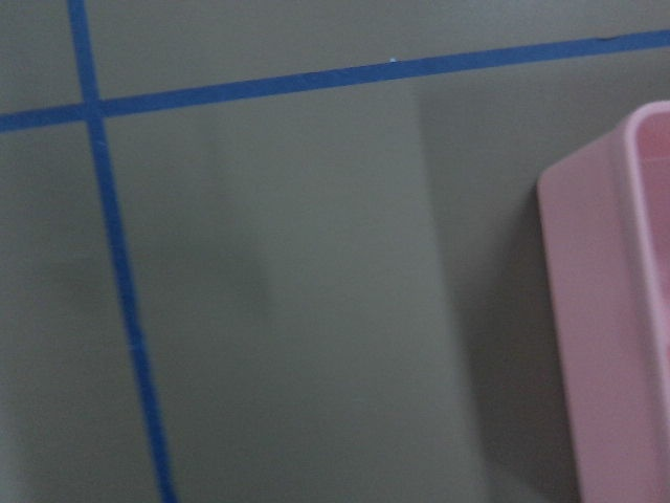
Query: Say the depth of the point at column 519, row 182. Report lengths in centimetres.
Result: about 30.9 centimetres
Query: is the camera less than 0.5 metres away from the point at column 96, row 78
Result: yes
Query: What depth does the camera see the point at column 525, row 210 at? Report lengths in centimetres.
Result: about 31.0 centimetres
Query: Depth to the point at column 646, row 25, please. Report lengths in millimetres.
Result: about 307 millimetres
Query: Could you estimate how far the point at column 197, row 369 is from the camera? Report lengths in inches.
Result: about 12.3 inches
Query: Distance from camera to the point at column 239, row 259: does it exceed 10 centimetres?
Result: yes
